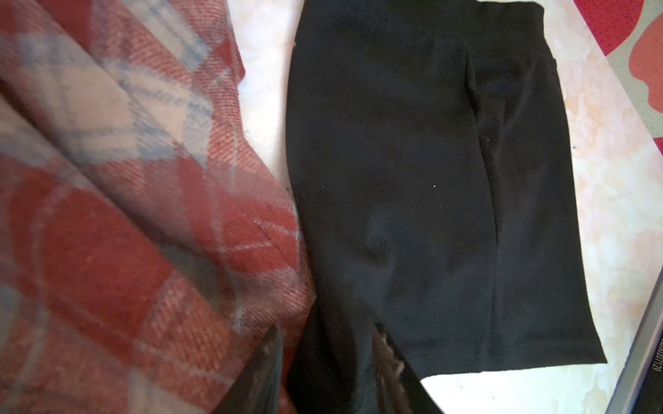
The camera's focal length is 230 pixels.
### which direction should the robot hand go, and how much, to face the plaid cloth at (153,257) straight on
Approximately 63 mm left and 34 mm up.

### how far do I still have to push forward to be even with the black cloth at (426,128)
Roughly 128 mm ahead of the tips.

### What's the horizontal offset of the black cloth at (426,128) from the tool tip in this view?
79 mm right, roughly.

